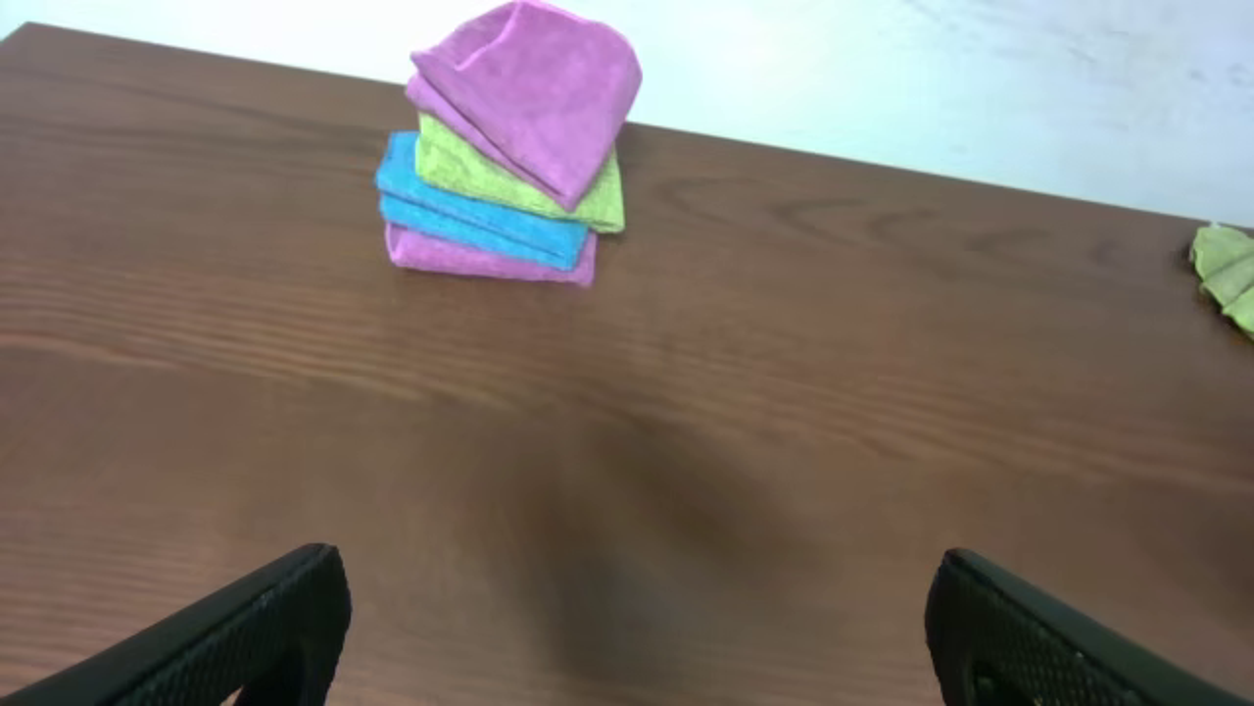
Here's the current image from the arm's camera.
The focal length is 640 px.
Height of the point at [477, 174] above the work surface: 3.1 inches.
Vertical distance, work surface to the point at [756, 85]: 1.7 inches.
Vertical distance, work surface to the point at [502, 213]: 2.1 inches.
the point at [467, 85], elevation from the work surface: 4.5 inches.
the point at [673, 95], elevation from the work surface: 0.8 inches.
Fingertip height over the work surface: 10.7 inches.
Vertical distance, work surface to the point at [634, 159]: 0.0 inches.
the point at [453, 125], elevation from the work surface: 3.7 inches.
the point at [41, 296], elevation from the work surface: 0.0 inches.
